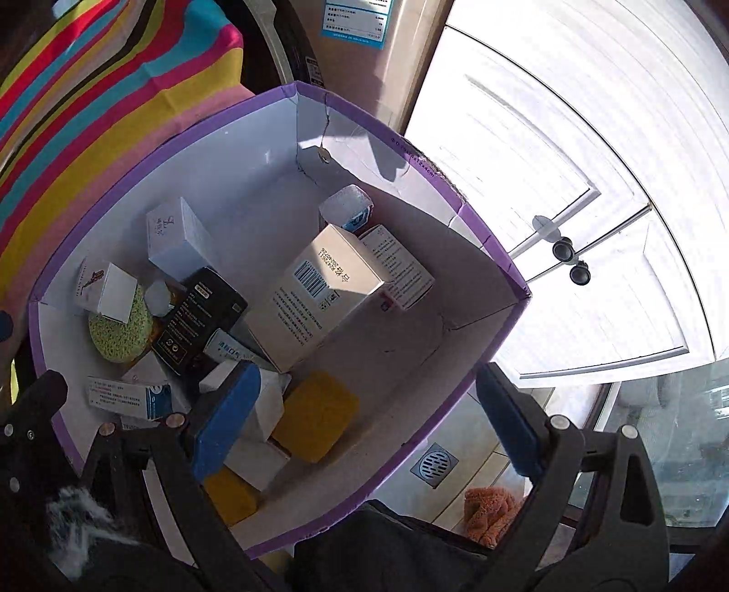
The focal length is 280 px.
The spot at pixel (279, 349) and the spot at pixel (498, 336): which one is nearer to the camera?
Answer: The spot at pixel (498, 336)
For this image, determine the depth of the spot at pixel (218, 99).
Answer: 14 cm
What's the distance from my viewpoint to the spot at pixel (403, 494)?
Answer: 61 cm
Please compare the spot at pixel (142, 344) and the spot at pixel (235, 177) and say which is nearer to the camera.
Answer: The spot at pixel (142, 344)
